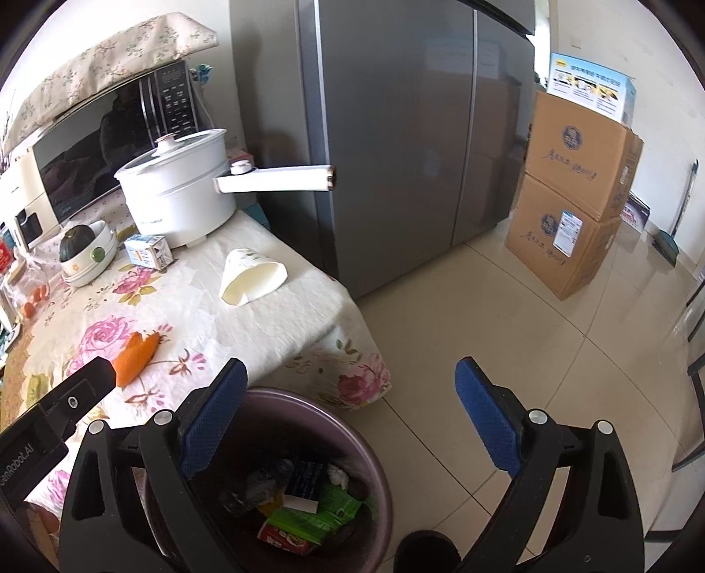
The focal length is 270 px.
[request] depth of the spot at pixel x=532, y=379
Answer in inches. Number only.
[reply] 21.0
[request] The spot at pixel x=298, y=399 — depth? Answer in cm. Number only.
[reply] 25.3
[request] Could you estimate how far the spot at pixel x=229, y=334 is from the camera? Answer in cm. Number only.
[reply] 28.7
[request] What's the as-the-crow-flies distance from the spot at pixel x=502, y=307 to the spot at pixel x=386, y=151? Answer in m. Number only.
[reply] 0.538
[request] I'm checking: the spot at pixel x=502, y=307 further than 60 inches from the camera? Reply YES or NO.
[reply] NO
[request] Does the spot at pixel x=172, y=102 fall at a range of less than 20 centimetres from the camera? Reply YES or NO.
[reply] NO
